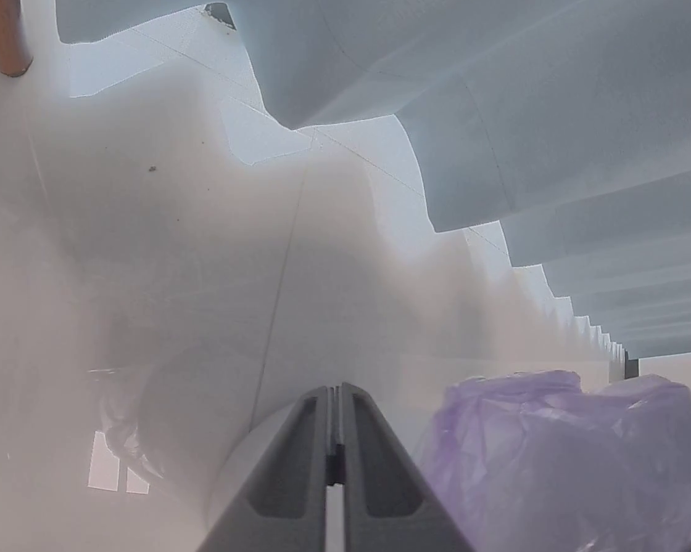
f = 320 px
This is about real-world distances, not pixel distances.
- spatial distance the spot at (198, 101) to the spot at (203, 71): 3.2 cm
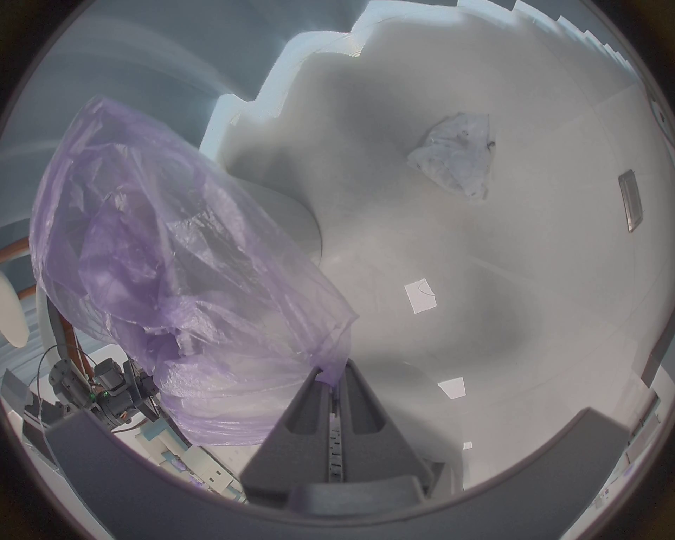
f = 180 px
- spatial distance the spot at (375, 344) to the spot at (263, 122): 48.9 cm
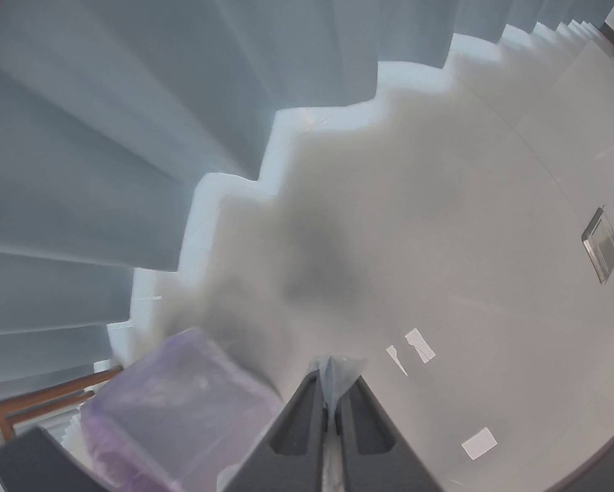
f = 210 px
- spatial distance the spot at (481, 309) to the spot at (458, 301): 4.3 cm
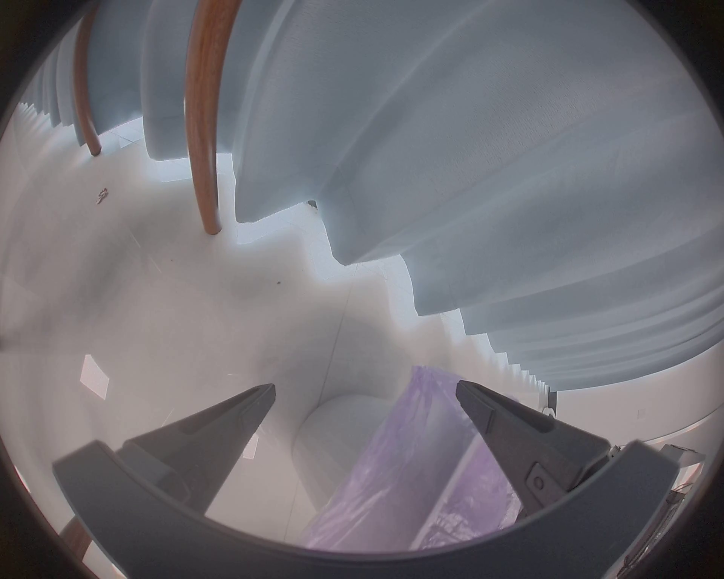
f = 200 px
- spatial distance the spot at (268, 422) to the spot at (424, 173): 36.7 cm
